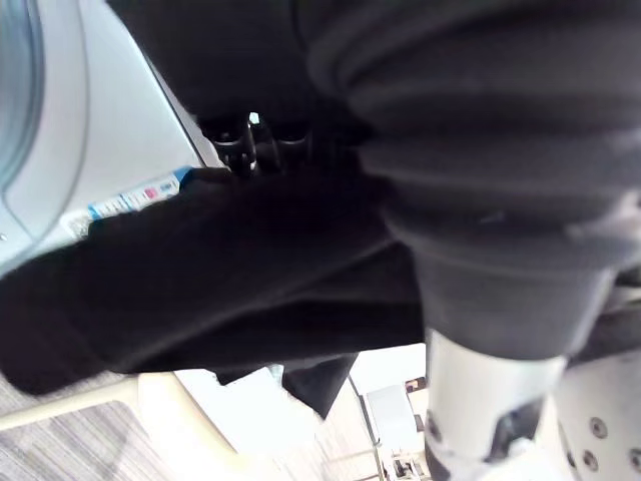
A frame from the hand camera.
What distance separates pixel (162, 262) from the camera? No need to be exact. -> 100 mm
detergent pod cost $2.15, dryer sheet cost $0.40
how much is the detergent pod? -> $2.15
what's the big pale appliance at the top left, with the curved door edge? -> looks like a washing machine
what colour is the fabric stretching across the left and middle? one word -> black
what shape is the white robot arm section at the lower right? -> roughly cylindrical
